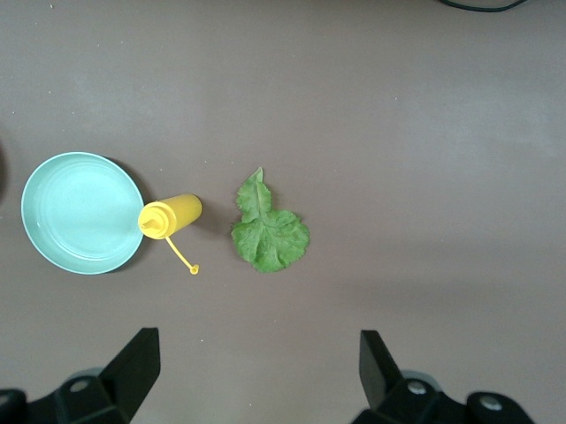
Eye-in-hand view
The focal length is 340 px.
- Tell me how far the end effector's fingertips are from the lettuce.
- 396 millimeters
